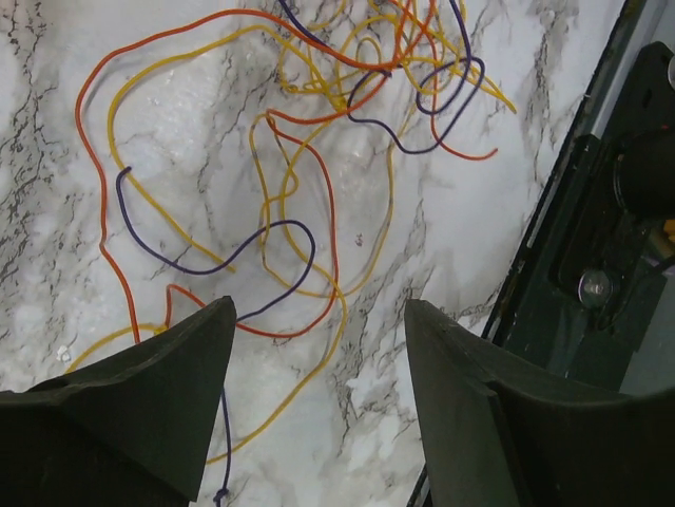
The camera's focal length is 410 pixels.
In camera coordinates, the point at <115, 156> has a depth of 19.1 cm.
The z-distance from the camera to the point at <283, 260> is 22.3 cm.
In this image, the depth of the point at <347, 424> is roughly 24.2 cm.
